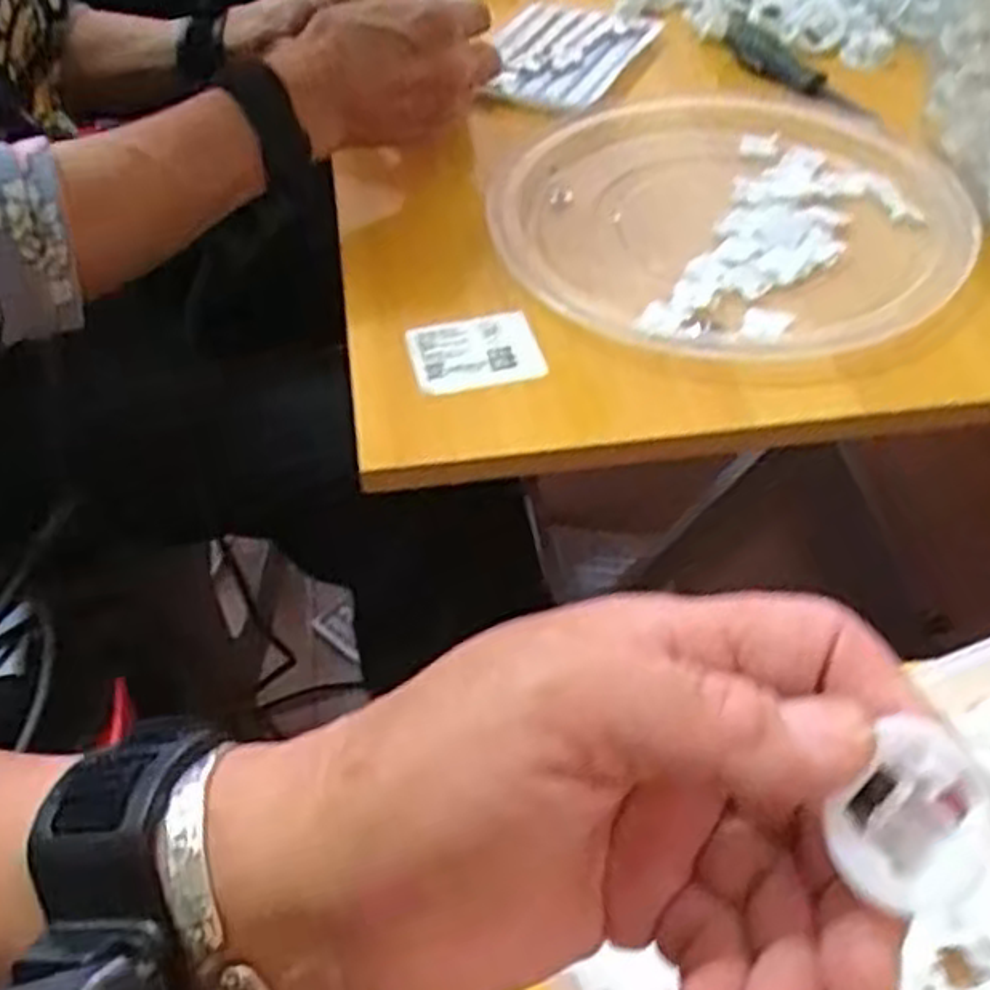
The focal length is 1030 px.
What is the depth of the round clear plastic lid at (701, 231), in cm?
53.8
